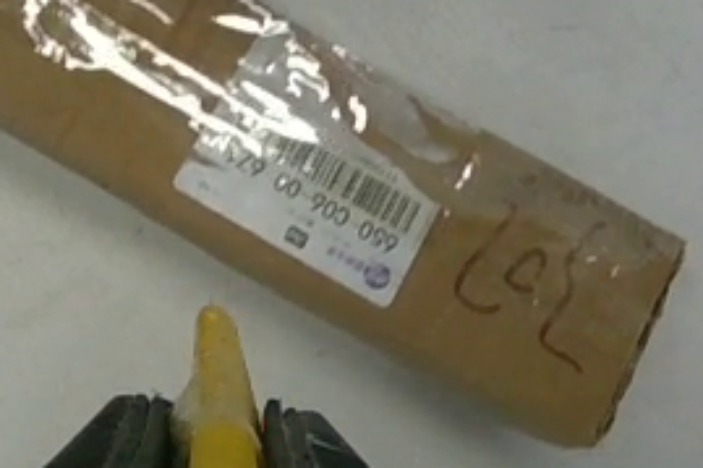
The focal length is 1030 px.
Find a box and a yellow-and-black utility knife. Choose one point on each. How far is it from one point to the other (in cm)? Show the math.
Box: at (299, 168), depth ≈ 31.1 cm
Yellow-and-black utility knife: at (220, 464), depth ≈ 11.3 cm
Difference in the image plane ≈ 3.0 cm
Depth difference = 31.1 − 11.3 = 19.8 cm
Total distance = √(difference in the image plane² + depth difference²) = √(3.0² + 19.8²) = 20.0 cm
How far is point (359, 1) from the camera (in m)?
0.40
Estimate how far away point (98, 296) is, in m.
0.37
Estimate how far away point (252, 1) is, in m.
0.32
